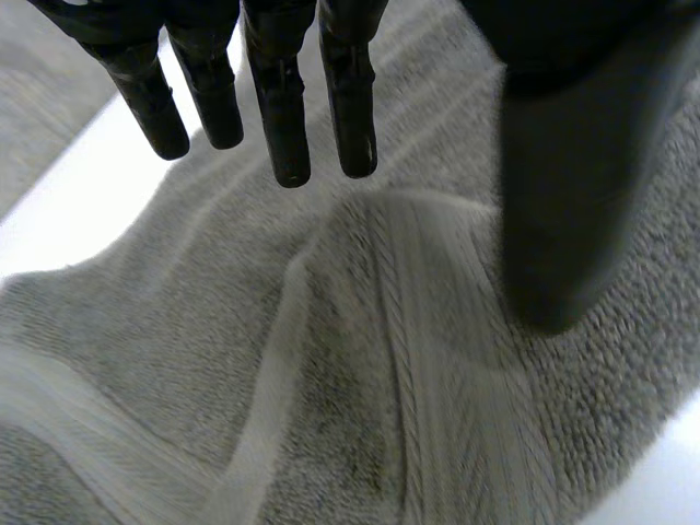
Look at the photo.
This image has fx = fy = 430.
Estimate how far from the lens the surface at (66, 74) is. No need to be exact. The depth is 57 centimeters.
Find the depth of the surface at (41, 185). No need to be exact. About 55 centimeters from the camera.
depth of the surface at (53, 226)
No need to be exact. Its depth is about 46 centimeters.
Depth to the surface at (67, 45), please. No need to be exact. 57 centimeters.
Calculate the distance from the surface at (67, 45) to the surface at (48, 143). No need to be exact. Close to 13 centimeters.
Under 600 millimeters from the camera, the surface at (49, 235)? yep
